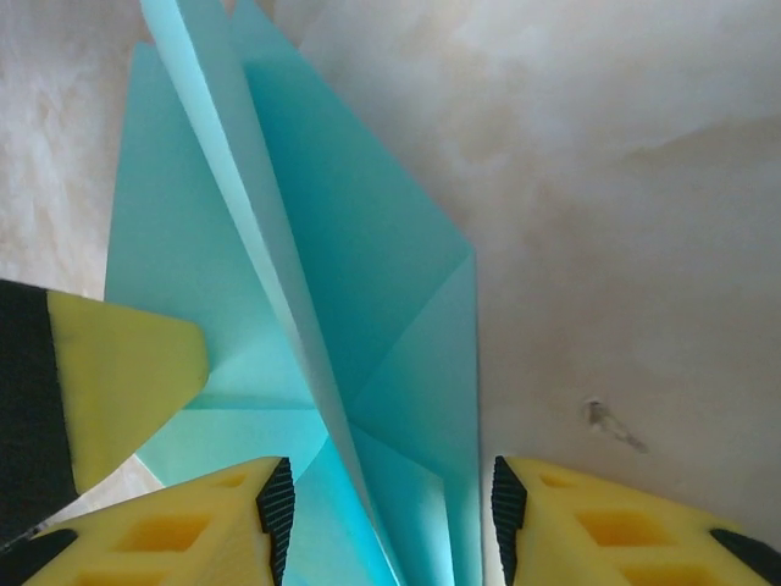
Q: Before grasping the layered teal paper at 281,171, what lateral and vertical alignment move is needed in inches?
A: 1.1 inches to the left, then 1.9 inches up
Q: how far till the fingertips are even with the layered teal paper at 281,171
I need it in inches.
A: 2.0 inches
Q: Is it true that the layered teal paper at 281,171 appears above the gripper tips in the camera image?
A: yes
